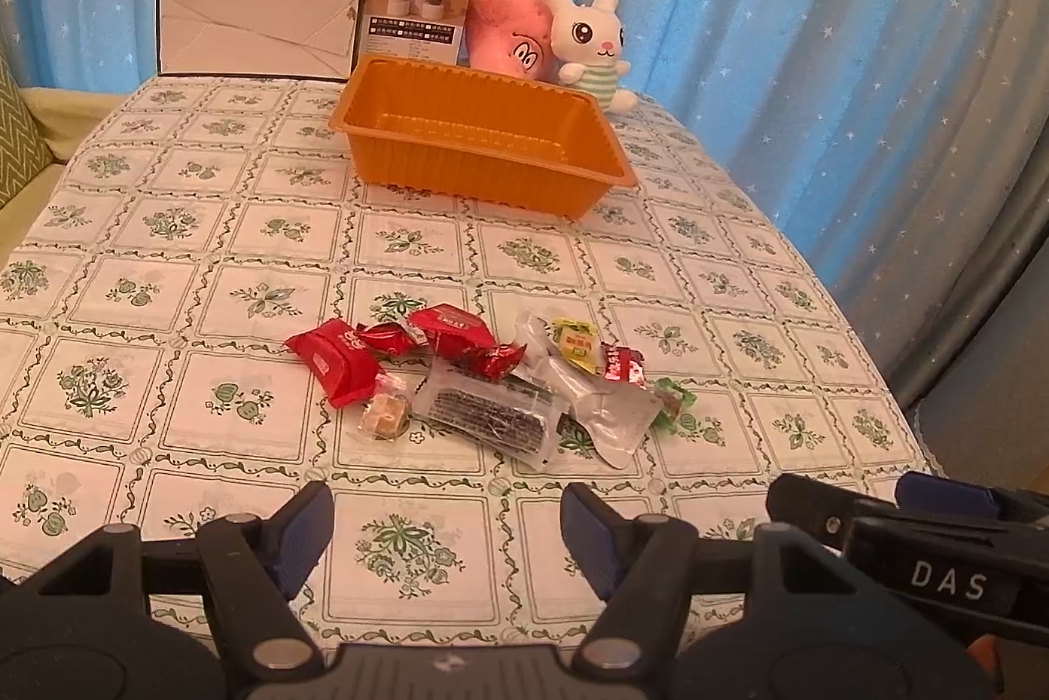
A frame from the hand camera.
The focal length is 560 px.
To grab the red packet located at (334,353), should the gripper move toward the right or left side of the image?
Left.

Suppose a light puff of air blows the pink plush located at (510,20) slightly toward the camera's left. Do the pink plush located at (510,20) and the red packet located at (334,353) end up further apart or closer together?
Closer together.

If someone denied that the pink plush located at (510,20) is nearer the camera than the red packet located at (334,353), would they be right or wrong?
Right.

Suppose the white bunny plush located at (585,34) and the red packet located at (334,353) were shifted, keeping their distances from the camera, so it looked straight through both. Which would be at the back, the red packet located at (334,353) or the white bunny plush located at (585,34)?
The white bunny plush.

